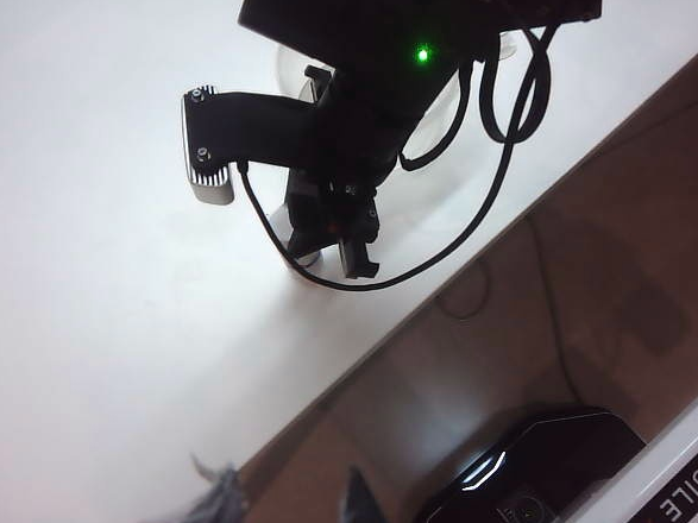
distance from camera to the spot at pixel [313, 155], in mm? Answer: Approximately 318 millimeters.
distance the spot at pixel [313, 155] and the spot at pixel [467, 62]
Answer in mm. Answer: 103 millimeters or so.
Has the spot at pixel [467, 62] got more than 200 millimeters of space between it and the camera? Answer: yep
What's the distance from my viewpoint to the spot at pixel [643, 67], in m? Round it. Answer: Looks like 0.53 meters.
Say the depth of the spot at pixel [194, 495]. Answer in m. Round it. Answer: 0.40 meters from the camera.
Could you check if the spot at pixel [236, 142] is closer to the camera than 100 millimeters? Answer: nope
